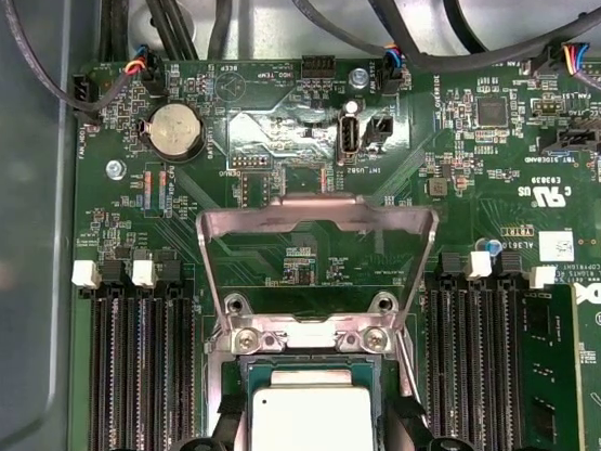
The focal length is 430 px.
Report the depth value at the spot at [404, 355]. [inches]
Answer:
5.9
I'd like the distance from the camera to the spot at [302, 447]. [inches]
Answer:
5.6
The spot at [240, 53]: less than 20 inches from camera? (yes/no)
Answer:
yes
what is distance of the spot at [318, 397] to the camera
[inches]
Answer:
5.7
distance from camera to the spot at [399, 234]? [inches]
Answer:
6.5
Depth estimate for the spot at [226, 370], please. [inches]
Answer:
6.1
